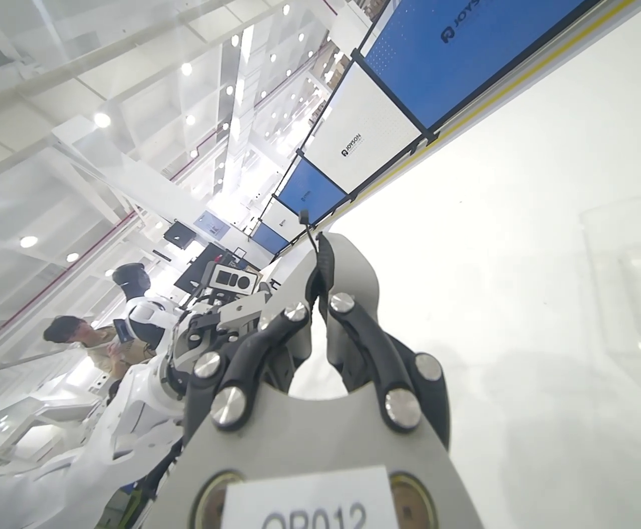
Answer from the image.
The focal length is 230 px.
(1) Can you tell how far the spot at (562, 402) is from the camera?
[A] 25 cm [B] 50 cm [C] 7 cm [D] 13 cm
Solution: [D] 13 cm
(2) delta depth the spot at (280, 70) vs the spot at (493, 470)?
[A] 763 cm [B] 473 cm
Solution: [B] 473 cm
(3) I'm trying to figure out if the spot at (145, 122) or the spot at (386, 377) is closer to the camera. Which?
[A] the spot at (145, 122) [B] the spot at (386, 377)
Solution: [B] the spot at (386, 377)
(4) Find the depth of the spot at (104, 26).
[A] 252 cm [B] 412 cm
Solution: [A] 252 cm
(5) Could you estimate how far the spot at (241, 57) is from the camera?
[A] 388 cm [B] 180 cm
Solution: [A] 388 cm
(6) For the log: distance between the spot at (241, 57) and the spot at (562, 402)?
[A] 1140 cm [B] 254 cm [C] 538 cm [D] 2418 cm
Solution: [C] 538 cm
